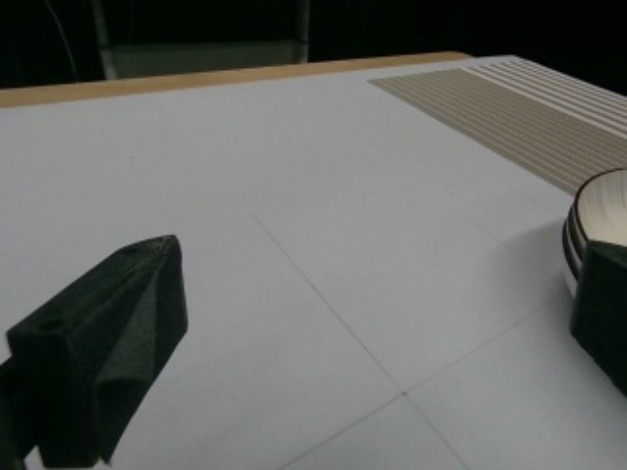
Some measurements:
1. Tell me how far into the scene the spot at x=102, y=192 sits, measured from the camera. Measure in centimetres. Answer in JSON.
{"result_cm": 26.0}
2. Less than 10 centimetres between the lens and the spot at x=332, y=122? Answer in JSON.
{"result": false}
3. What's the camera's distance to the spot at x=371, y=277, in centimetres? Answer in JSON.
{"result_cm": 22.0}
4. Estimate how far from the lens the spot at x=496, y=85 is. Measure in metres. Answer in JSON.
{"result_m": 0.489}
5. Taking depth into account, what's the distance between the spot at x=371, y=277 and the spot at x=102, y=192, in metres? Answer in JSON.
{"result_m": 0.168}
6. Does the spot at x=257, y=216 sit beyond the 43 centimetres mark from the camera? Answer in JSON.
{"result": false}
